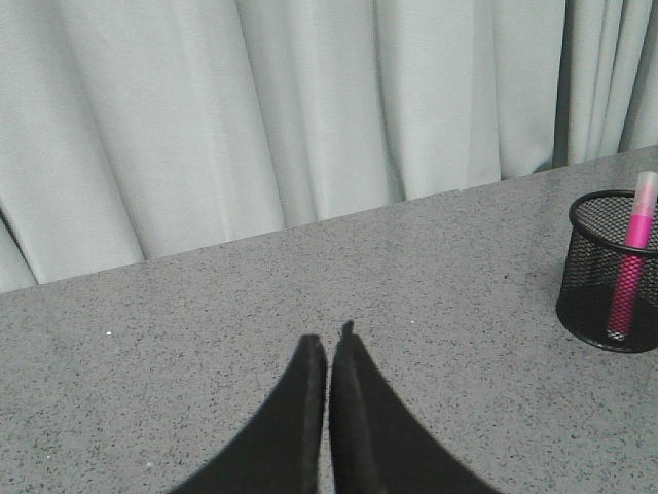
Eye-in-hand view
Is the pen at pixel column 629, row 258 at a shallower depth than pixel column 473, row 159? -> Yes
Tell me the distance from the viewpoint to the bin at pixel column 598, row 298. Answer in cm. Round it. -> 38 cm.
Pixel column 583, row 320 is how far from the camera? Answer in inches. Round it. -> 16 in or so.
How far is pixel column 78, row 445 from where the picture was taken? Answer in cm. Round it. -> 36 cm or so.
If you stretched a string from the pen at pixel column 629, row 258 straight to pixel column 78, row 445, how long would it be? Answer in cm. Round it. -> That's roughly 40 cm.
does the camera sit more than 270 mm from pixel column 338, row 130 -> Yes
